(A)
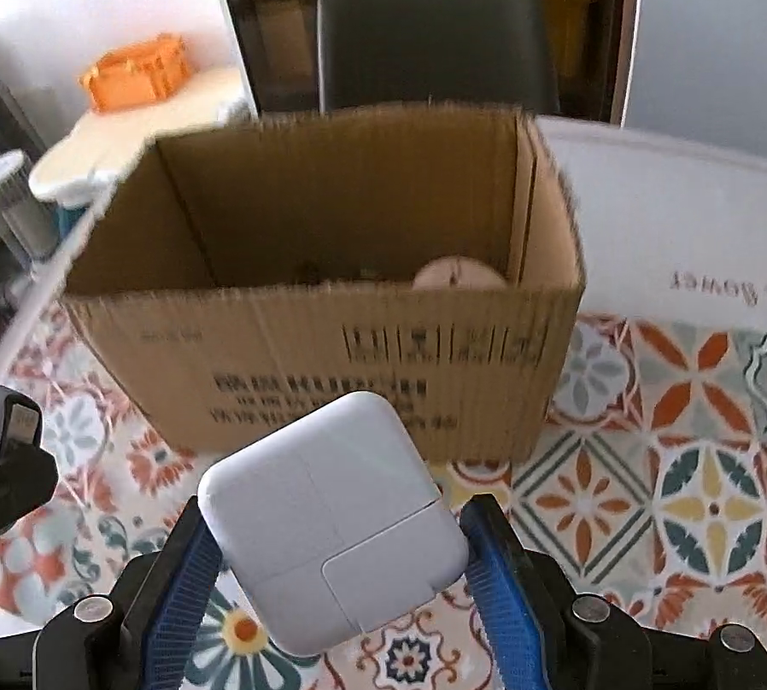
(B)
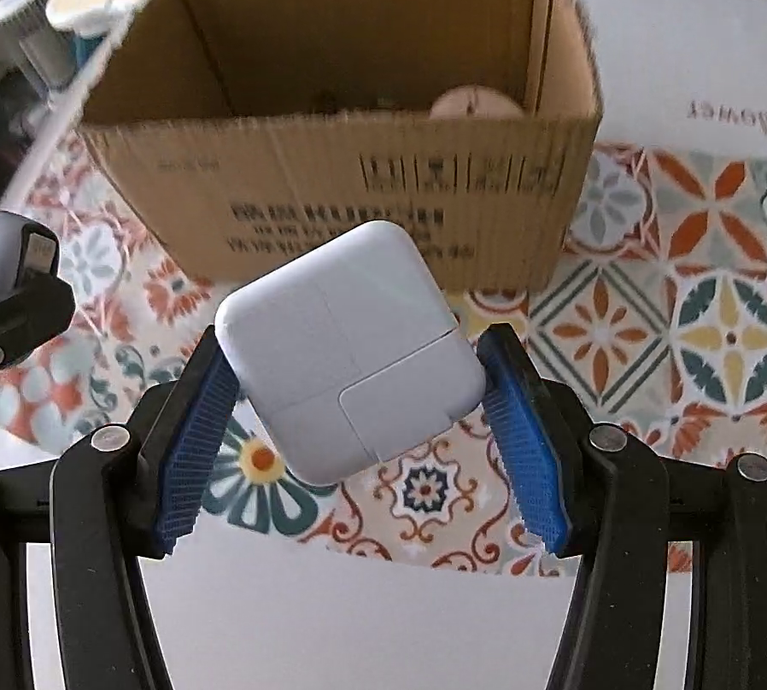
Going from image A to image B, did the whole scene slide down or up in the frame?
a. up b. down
a.
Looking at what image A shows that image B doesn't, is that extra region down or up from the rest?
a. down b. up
b.
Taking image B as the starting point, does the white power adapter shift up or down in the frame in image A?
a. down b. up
a.
